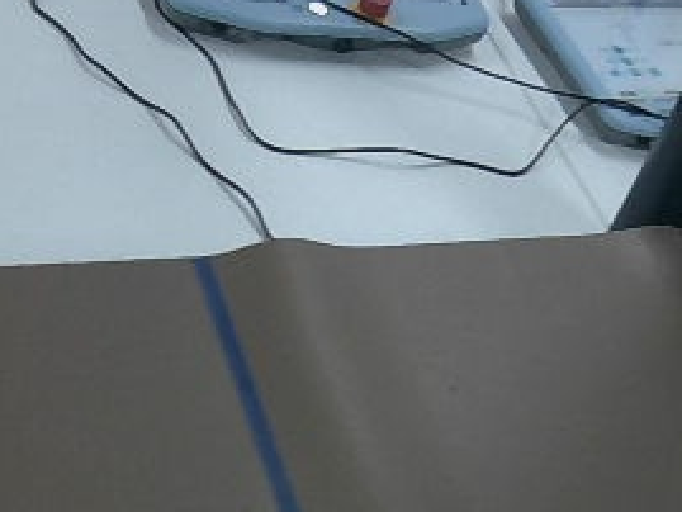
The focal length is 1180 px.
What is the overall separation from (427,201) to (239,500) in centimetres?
43.0

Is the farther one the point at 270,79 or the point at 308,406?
the point at 270,79

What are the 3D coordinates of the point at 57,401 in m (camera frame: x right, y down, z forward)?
(-0.140, 0.073, 0.599)

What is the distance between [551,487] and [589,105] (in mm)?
536

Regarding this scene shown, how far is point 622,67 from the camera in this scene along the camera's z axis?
1.131m

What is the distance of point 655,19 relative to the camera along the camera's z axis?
1219 millimetres

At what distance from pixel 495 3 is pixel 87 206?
0.525 meters

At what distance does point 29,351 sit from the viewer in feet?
2.023

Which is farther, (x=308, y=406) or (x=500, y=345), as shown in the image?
(x=500, y=345)

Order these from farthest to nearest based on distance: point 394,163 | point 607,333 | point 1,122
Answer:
1. point 394,163
2. point 1,122
3. point 607,333

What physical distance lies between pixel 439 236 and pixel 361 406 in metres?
0.314

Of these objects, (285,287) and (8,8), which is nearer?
(285,287)

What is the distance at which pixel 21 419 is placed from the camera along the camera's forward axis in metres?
0.587

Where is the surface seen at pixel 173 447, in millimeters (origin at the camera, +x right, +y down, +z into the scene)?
(-83, 96, 596)

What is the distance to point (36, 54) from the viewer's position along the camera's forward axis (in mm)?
959

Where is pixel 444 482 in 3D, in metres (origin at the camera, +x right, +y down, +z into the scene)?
(0.055, 0.121, 0.623)

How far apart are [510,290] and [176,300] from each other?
213mm

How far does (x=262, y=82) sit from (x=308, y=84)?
3.9 cm

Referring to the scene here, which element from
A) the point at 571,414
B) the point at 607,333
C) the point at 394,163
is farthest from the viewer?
the point at 394,163

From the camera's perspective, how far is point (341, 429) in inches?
24.85

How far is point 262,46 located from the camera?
104.8 centimetres

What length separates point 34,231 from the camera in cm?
82.3

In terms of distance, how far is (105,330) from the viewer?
2.095ft
